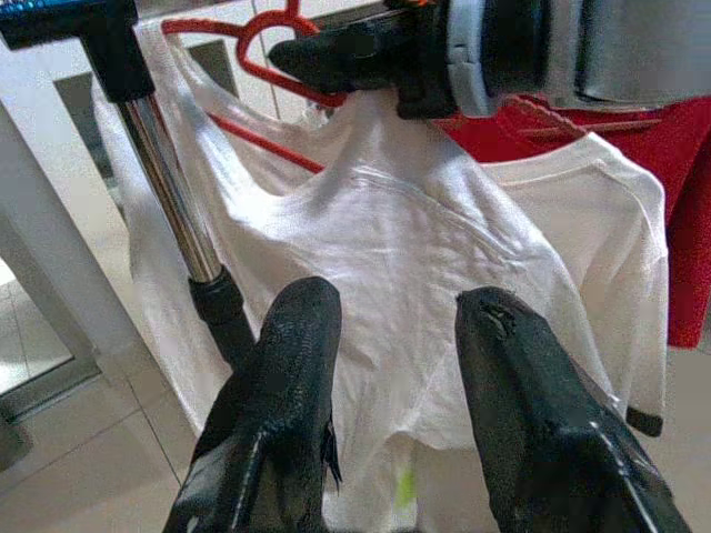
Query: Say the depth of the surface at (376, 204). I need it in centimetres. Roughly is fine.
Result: 30
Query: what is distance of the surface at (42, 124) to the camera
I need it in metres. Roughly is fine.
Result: 0.60
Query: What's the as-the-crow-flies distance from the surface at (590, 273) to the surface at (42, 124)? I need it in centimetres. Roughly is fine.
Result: 69
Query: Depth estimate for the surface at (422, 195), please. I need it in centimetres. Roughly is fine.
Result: 29
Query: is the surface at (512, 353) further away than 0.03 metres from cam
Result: yep
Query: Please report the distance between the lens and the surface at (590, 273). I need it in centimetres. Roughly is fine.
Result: 40
